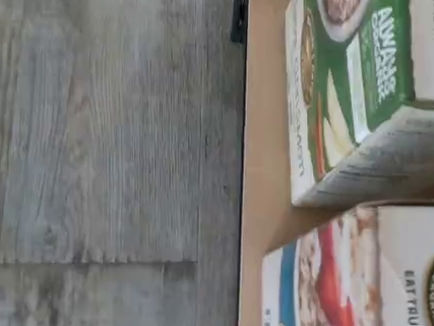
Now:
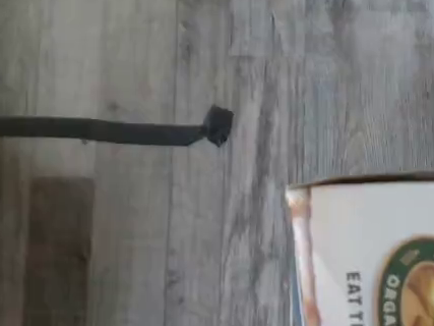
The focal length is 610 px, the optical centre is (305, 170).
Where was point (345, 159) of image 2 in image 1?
[64, 139]
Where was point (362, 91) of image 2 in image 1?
[93, 60]
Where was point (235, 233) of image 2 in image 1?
out of view
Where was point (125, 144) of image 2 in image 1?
out of view
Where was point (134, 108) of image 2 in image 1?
out of view
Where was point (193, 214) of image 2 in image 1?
out of view
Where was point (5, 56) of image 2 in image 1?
out of view
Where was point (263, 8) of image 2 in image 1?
out of view
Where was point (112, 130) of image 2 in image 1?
out of view
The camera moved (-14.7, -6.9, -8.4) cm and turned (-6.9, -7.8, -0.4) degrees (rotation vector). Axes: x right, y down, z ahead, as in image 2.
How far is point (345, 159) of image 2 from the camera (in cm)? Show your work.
In image 1: (64, 139)
Lens distortion: small
With the camera's turn undone = (64, 139) rotated by (6.9, 7.8, 0.4) degrees = (154, 66)
Disparity in x = 154 - 345 = -191 px
Pixels from centre = 154 - 305 = -151 px
Depth = (focal length * move right - pixels from centre * move ahead) / disparity = (610 * (-14.7) - (-151) * (-8.4)) / (-191) = (-8967 - 1268.4) / (-191) = -10235.4 / (-191) = 53.6 cm
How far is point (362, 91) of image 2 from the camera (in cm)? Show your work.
In image 1: (93, 60)
Lens distortion: small
With the camera's turn undone = (93, 60) rotated by (6.9, 7.8, 0.4) degrees = (179, -14)
Disparity in x = 179 - 362 = -183 px
Pixels from centre = 179 - 305 = -126 px
Depth = (focal length * move right - pixels from centre * move ahead) / disparity = (610 * (-14.7) - (-126) * (-8.4)) / (-183) = (-8967 - 1058.4) / (-183) = -10025.4 / (-183) = 54.8 cm
